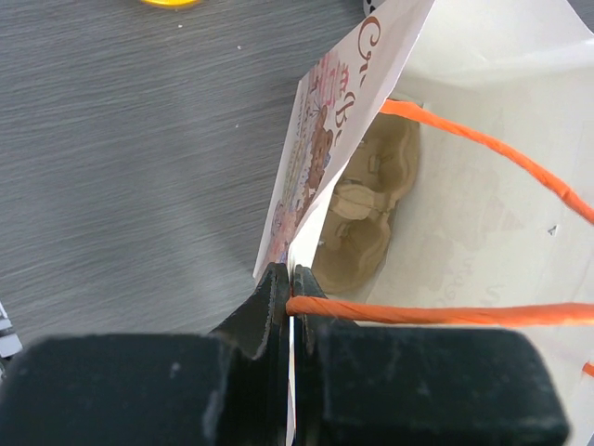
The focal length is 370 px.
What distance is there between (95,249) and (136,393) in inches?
14.85

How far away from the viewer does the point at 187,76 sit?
343mm

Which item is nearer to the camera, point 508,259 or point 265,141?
point 508,259

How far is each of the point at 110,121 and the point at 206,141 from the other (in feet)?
0.29

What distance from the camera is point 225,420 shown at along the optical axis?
0.04 meters

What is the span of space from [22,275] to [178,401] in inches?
16.25

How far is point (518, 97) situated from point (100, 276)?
15.09 inches

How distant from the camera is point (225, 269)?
0.39 meters

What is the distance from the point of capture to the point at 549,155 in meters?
0.19

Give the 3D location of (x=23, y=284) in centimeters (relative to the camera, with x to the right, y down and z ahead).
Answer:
(-26.8, 5.8, 35.3)

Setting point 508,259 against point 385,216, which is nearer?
point 508,259

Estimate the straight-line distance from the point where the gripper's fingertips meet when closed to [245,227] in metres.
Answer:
0.24

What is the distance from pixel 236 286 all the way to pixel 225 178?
11.6 cm

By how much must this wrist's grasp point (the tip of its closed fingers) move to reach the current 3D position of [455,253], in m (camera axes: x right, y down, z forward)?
(0.117, 0.002, 0.113)

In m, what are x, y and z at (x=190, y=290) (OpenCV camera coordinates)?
(-0.113, 0.069, 0.384)

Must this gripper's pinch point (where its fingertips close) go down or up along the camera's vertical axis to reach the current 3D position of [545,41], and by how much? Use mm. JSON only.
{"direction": "up", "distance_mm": 113}

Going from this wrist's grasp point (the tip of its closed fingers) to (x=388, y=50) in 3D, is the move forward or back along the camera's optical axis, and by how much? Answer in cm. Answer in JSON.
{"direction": "back", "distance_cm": 2.1}

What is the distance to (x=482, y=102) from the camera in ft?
0.77

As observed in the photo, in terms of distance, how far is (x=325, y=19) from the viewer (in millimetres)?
356

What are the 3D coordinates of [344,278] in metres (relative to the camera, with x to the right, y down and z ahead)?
(0.047, 0.054, 0.368)

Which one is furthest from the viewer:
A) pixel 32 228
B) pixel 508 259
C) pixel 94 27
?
pixel 32 228

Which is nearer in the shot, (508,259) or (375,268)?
(508,259)

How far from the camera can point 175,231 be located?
1.212 ft

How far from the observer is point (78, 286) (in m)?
0.36

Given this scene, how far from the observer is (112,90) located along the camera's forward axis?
0.33 metres

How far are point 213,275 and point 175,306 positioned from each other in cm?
5.1

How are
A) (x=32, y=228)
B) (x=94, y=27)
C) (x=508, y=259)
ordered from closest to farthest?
(x=508, y=259)
(x=94, y=27)
(x=32, y=228)
